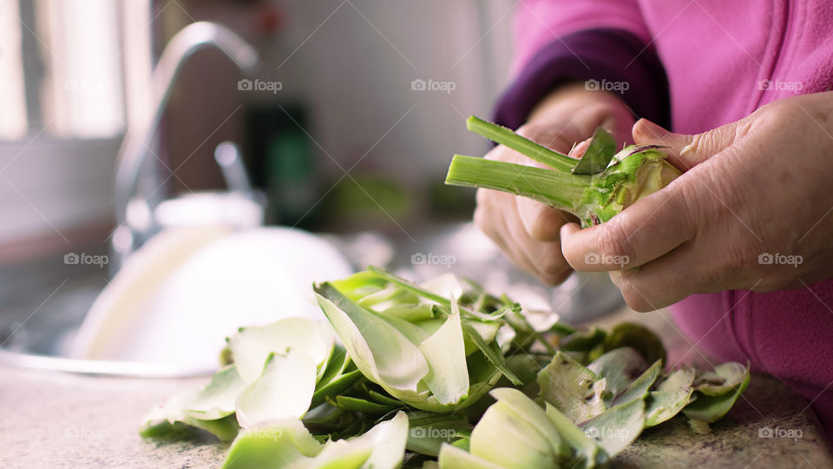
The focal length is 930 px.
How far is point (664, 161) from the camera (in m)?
0.420
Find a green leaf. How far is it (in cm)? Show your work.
Position in the image: (374, 344)
Opposite edges: (316, 286), (417, 393)
Span in the image = √((417 − 316)² + (393 − 286)²) = 147 px
Real span ≈ 6.7 cm
Distance = focal length × real span / span in the image = 930 × 6.7 / 147 = 42.4 cm
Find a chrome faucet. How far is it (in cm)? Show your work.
Position in the image: (151, 124)
Opposite edges: (113, 272), (212, 23)
Span in the image = √((212 − 113)² + (272 − 23)²) = 268 px
Real span ≈ 27.7 cm
Distance = focal length × real span / span in the image = 930 × 27.7 / 268 = 96.1 cm
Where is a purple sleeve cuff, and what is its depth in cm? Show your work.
Position in the image: (592, 69)
Opposite edges: (510, 85), (663, 69)
Span in the image = √((663 − 510)² + (85 − 69)²) = 154 px
Real span ≈ 10.1 cm
Distance = focal length × real span / span in the image = 930 × 10.1 / 154 = 61.0 cm
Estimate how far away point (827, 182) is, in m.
0.382
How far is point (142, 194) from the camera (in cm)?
100.9
